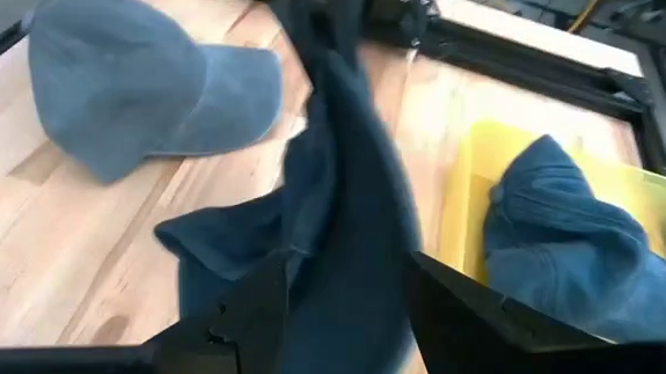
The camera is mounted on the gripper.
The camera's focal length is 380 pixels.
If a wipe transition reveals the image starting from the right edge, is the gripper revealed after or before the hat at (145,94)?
Before
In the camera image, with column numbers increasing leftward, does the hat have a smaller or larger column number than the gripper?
Larger
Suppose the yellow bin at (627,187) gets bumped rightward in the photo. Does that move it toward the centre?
No
